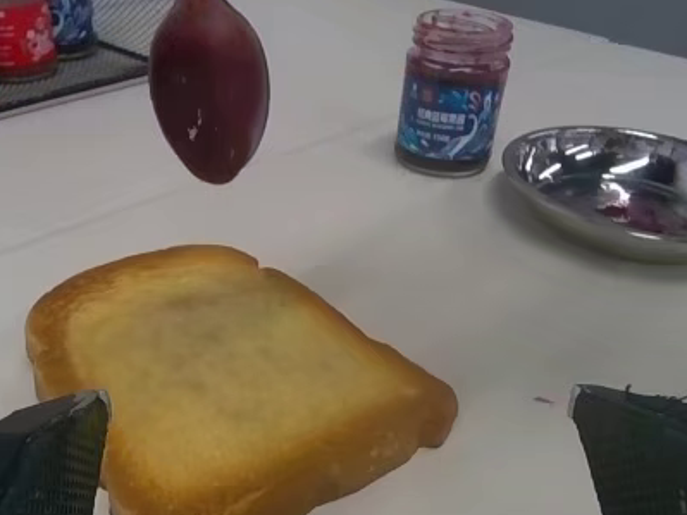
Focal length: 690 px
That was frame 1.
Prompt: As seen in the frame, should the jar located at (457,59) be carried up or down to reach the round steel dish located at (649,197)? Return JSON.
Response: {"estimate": "down"}

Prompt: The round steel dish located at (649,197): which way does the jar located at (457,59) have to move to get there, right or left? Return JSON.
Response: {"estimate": "right"}

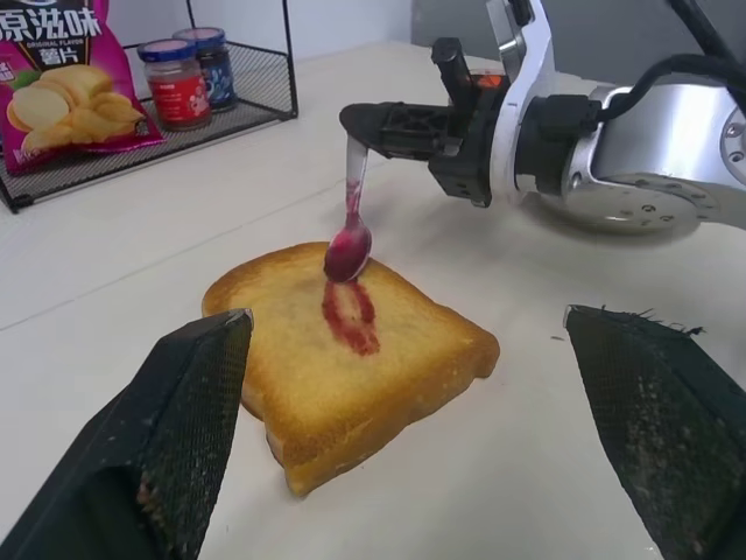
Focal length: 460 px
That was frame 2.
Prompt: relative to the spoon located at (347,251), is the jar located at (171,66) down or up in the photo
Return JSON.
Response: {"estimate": "up"}

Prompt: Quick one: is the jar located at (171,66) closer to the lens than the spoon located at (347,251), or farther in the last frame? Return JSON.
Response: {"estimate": "farther"}

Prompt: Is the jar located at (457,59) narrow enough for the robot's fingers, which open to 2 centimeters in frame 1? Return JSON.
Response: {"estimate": false}

